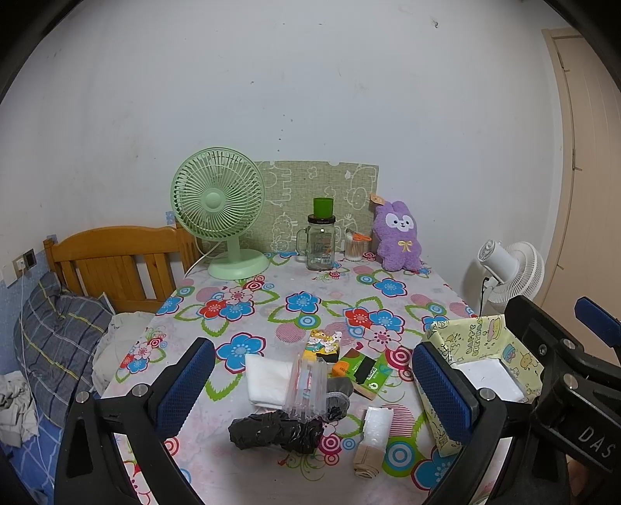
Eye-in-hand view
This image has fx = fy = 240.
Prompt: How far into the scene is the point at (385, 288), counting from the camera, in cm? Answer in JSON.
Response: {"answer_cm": 56}

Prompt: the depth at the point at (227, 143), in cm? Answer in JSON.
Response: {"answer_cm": 60}

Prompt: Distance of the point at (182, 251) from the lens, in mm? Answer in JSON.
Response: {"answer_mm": 686}

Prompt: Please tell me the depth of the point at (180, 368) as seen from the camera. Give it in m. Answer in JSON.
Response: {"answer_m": 0.08}

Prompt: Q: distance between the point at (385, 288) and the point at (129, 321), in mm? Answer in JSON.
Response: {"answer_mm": 705}

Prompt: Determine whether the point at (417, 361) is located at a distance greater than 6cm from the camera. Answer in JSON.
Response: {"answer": true}

